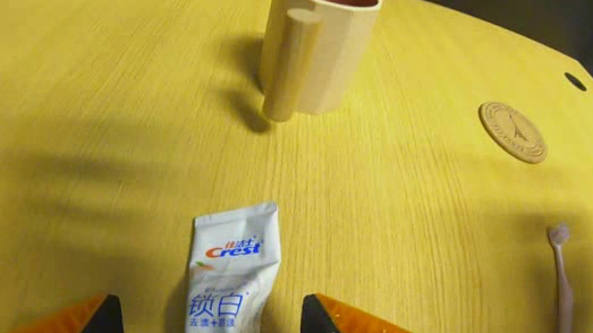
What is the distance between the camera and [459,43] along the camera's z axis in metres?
0.464

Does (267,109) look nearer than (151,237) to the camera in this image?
No

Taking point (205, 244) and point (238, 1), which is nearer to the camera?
point (205, 244)

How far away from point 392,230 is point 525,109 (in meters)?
0.307

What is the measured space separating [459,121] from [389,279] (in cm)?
20.3

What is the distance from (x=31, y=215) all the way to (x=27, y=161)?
0.158 feet

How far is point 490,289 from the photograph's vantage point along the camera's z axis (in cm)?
21.3

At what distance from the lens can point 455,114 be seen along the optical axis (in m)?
0.335

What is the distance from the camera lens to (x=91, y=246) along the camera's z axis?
0.552 ft

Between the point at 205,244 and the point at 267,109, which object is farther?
the point at 267,109

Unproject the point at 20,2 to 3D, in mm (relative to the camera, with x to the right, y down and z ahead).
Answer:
(-332, -235, 312)

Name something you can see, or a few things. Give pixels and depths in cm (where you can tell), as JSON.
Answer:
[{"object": "tabletop", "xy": [37, 145], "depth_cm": 19.8}, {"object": "cup", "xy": [318, 41]}]

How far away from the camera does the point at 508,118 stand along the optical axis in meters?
0.358

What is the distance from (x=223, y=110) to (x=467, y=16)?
21.60 inches

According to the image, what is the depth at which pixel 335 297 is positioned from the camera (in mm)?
189

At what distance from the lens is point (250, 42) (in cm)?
33.3

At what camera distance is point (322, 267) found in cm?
19.9

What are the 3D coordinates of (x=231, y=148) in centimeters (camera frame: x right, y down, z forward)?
(-4.3, -1.3, 24.0)
